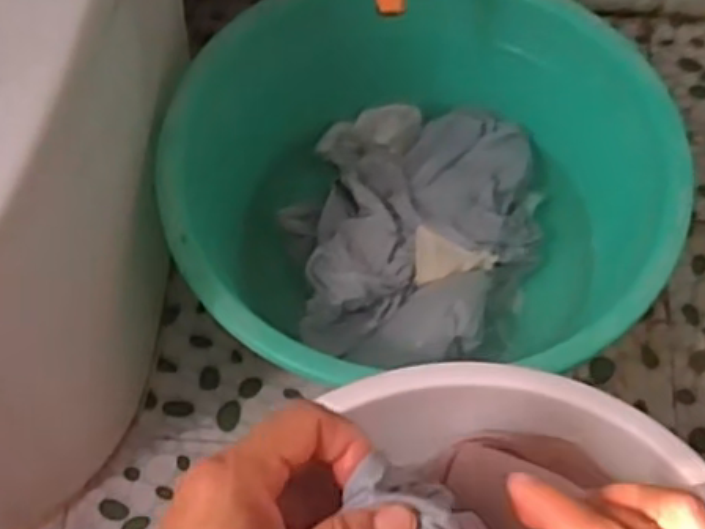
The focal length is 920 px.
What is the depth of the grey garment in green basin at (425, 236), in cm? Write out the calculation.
Edges: (398, 103), (398, 367)
True size ≈ 27.3 cm
Size in pixels = 367 - 103 = 264 px
Depth = focal length * true size / size in pixels = 920 * 27.3 / 264 = 95.1 cm
